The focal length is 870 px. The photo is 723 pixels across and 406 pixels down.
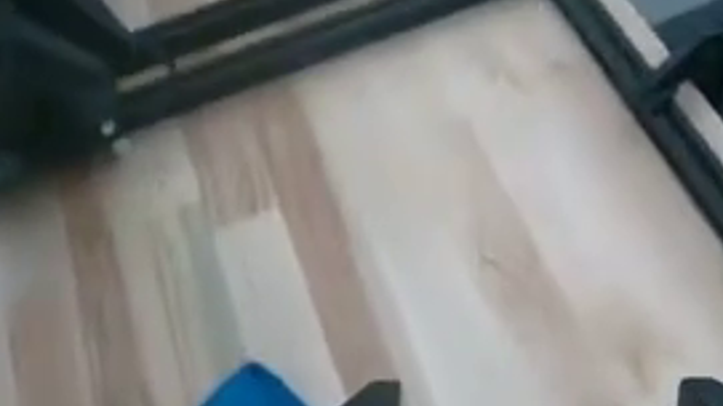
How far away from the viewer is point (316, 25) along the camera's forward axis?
0.624m

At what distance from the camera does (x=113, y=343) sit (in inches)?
20.25

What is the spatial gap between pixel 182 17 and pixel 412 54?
169 millimetres

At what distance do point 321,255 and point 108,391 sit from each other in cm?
14.2

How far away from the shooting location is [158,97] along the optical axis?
2.000 feet

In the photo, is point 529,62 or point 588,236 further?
point 529,62

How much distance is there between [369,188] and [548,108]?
12.7cm

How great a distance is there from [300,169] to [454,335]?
6.25 inches

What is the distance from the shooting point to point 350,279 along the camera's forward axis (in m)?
0.509

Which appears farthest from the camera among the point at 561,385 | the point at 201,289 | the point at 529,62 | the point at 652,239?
the point at 529,62

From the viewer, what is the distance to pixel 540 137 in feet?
1.775

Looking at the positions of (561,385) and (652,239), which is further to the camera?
(652,239)

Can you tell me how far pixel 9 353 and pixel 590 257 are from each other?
1.125 feet

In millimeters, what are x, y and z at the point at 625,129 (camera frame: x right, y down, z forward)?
(166, -46, 532)

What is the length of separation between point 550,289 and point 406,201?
10.8 centimetres

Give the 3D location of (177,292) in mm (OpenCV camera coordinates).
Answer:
(-107, 54, 526)

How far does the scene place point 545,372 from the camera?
44.9 centimetres

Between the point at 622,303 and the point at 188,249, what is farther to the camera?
the point at 188,249

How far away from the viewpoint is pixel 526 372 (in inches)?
17.76

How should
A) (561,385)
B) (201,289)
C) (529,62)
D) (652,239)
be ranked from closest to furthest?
(561,385) < (652,239) < (201,289) < (529,62)

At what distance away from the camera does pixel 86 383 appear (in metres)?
0.502

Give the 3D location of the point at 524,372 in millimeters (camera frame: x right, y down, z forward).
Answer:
(88, 91, 452)

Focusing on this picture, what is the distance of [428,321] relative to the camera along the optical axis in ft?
1.581
